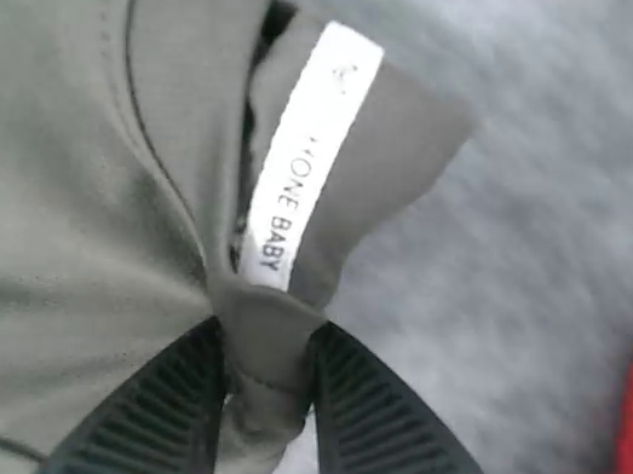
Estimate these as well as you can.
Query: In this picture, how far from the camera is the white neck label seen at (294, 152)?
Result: About 10.7 centimetres
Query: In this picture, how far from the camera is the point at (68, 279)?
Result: About 11.4 centimetres
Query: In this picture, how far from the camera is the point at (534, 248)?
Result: About 12.3 centimetres
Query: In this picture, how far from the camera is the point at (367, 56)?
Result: About 10.5 centimetres
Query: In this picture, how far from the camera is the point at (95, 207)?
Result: About 11.0 centimetres
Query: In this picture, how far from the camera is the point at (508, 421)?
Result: About 13.9 centimetres
